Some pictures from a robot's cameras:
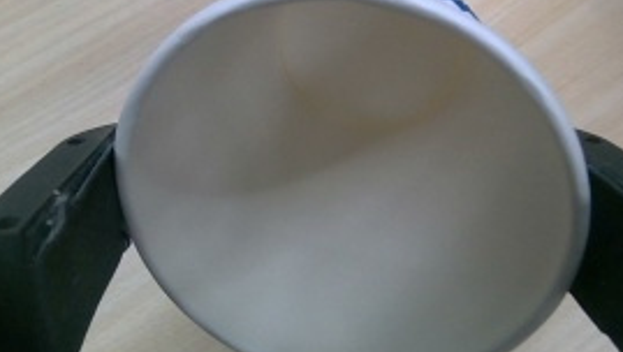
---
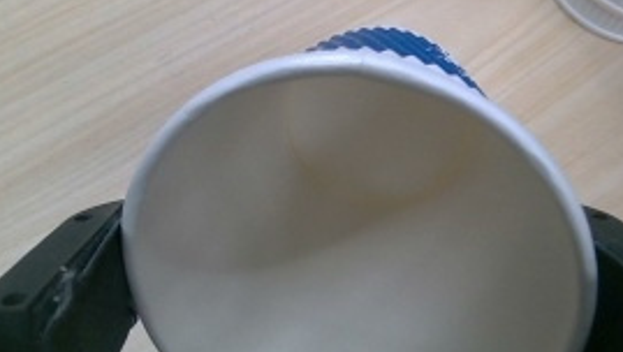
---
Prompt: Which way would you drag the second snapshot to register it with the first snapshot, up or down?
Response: up

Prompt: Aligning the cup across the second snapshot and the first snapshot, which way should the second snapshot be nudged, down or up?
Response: up

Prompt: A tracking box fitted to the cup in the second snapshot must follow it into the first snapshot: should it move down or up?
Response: up

